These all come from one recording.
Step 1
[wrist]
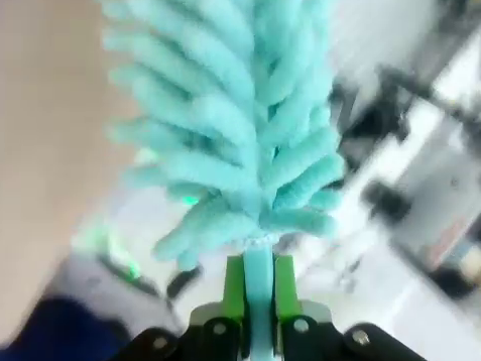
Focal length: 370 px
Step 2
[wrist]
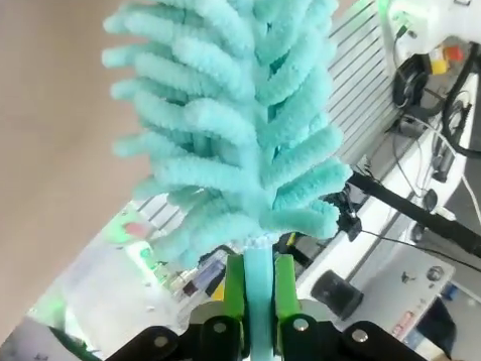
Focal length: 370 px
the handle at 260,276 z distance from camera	12.2 cm.
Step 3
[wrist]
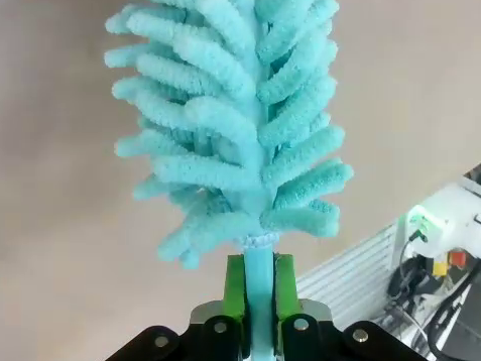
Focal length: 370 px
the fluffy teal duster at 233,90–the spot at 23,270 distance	21.6 cm.
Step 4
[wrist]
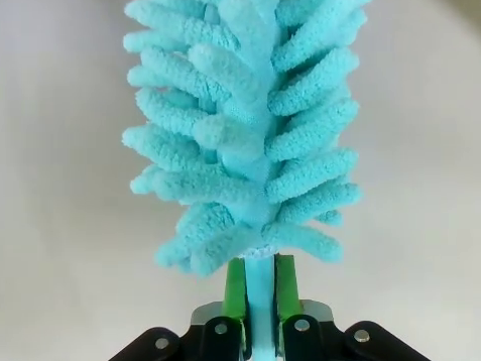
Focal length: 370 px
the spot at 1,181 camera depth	16.4 cm.
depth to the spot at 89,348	22.0 cm.
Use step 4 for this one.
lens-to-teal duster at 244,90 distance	10.1 cm.
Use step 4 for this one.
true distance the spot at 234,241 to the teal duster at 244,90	4.7 cm.
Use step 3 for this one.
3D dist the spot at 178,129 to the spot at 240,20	3.8 cm.
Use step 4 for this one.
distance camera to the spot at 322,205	11.8 cm.
